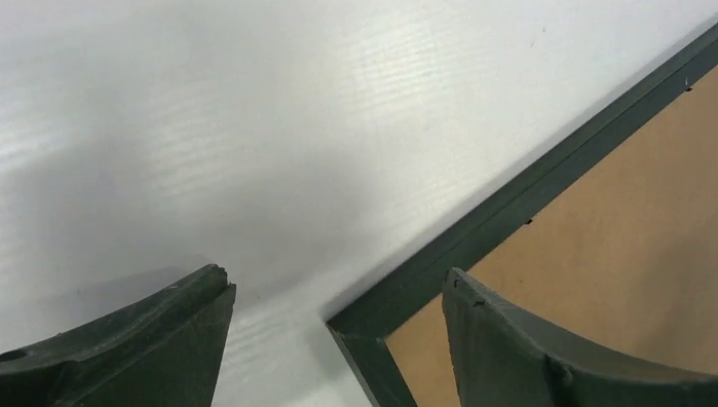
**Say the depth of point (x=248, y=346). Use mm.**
168

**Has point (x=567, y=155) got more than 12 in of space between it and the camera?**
No.

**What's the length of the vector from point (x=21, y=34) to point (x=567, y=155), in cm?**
23.1

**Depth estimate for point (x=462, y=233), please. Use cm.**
20.6

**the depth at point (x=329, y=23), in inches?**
6.7

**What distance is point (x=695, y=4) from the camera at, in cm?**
28.7

